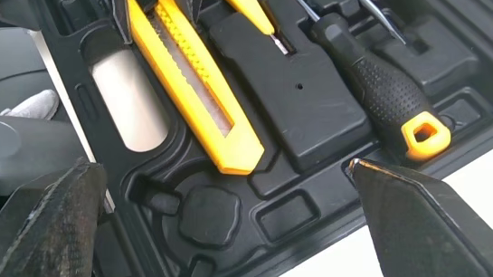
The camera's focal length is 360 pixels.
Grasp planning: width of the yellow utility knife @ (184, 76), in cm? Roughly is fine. About 3cm
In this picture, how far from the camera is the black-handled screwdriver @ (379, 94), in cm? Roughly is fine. About 16cm
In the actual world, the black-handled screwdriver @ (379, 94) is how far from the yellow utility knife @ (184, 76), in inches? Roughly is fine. About 4in
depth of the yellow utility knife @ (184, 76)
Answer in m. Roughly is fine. About 0.18m
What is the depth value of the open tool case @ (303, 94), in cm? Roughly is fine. About 17cm
